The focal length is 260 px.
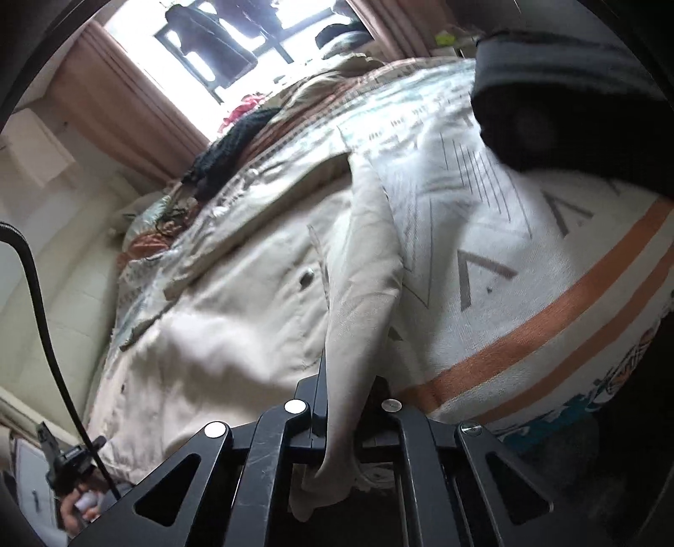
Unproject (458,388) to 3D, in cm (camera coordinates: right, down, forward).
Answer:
(5.6, 4.7, 10.8)

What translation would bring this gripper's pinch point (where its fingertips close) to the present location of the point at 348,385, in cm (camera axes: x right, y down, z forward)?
(0.2, -0.3, -4.3)

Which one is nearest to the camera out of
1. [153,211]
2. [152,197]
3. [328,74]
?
[328,74]

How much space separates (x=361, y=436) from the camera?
73 mm

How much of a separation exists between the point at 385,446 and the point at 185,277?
454mm

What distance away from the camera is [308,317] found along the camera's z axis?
18.6 centimetres

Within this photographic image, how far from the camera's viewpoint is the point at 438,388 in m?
0.113

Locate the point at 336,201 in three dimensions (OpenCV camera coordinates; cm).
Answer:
(-0.5, -9.3, 26.6)

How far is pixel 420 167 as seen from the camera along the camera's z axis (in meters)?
0.222

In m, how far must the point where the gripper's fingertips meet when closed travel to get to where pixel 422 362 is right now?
0.041

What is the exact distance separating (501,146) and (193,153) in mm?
1795

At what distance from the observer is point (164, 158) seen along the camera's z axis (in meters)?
1.301

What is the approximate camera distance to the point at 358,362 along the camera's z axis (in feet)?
0.301

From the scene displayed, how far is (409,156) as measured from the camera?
0.813 feet

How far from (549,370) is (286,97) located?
152.6 centimetres

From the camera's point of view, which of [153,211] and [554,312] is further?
[153,211]

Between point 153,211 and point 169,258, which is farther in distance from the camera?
point 153,211

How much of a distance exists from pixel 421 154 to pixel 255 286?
0.722 feet

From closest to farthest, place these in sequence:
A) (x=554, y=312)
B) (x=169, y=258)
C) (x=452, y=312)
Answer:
1. (x=554, y=312)
2. (x=452, y=312)
3. (x=169, y=258)

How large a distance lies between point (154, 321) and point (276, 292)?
1.356 ft

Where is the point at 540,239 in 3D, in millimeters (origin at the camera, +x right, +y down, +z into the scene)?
(120, -30, 120)

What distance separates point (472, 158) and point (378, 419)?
22.7 centimetres

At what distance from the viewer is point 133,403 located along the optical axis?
28.3 cm

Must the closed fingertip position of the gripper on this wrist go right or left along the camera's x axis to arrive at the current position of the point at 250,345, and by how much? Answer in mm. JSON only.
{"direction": "left", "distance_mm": 74}

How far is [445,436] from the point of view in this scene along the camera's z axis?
0.068 m

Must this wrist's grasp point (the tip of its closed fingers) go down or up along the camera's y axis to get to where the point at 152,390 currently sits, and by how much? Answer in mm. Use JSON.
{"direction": "down", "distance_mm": 98}
